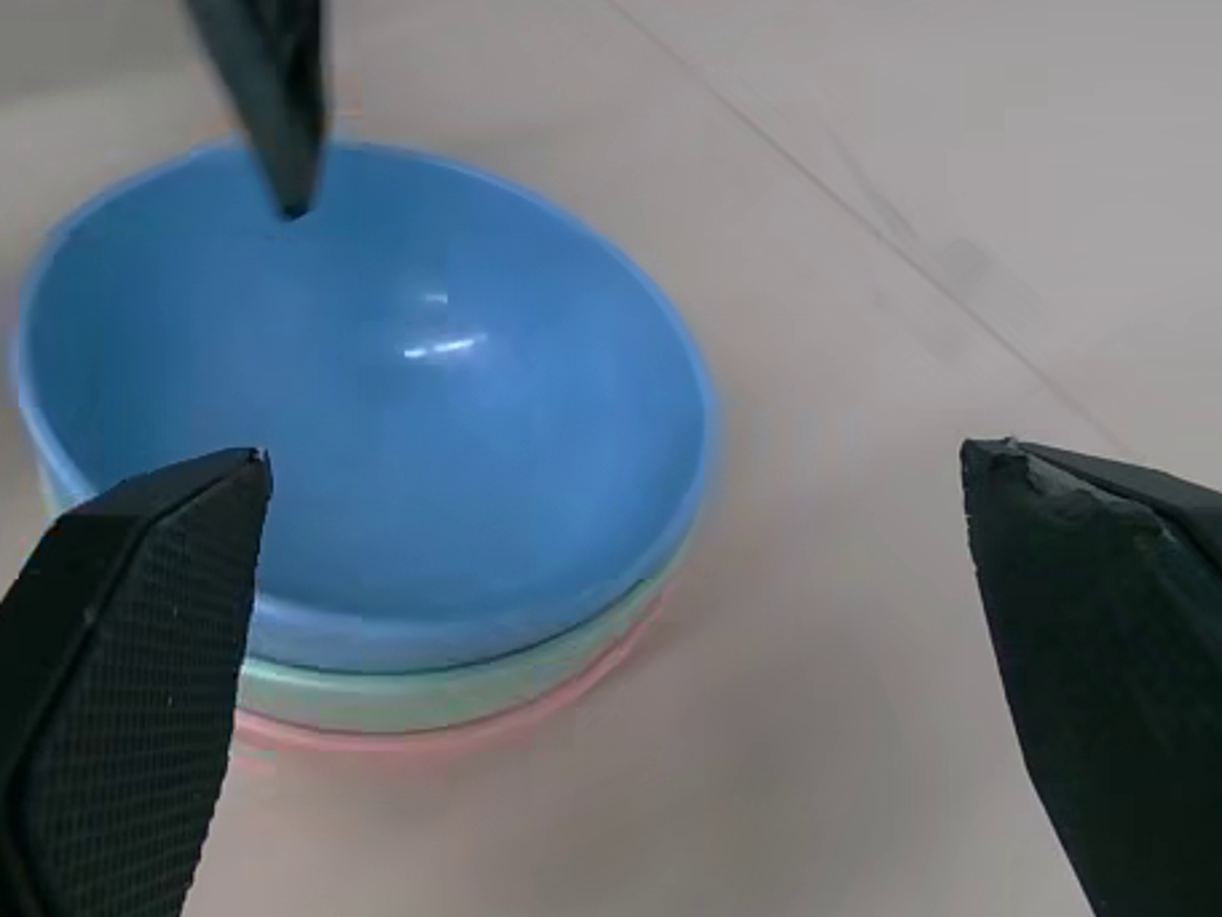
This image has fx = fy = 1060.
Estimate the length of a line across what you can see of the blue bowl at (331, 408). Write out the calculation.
Actual size ≈ 13.1 cm
Edge pixels: (18, 402), (715, 416)
Size in pixels = √((715 − 18)² + (416 − 402)²) = 697 px
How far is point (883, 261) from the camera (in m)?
0.355
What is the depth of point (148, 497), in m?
0.084
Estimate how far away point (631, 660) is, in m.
0.239
